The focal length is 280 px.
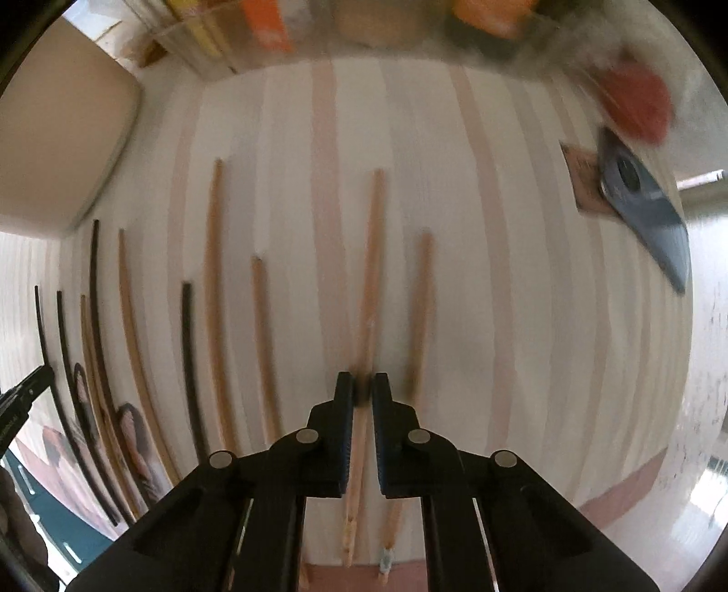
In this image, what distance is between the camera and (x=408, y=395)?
0.437 ft

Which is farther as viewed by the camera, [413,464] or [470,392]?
[470,392]

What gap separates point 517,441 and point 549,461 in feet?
0.142

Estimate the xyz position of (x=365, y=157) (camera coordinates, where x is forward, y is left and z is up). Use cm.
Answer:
(12.6, -0.1, 7.6)

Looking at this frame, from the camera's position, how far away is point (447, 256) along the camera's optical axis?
130 millimetres

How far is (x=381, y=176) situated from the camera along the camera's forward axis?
12.7cm

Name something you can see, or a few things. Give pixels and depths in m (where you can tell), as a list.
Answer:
- dark phone (647, 204)
- pale wooden chopstick (373, 246): 0.129 m

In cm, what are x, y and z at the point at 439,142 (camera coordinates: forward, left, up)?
(12.6, -4.1, 8.9)

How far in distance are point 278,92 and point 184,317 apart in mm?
138

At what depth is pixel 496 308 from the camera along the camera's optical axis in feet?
0.434

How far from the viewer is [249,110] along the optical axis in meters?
0.122

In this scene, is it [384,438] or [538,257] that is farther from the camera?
[538,257]

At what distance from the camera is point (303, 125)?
0.405 ft

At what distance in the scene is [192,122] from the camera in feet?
0.395

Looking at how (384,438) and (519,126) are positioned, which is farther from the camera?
(519,126)

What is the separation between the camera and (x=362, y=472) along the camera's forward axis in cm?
13.3

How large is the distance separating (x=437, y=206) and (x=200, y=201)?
0.408ft

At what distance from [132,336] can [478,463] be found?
0.607ft
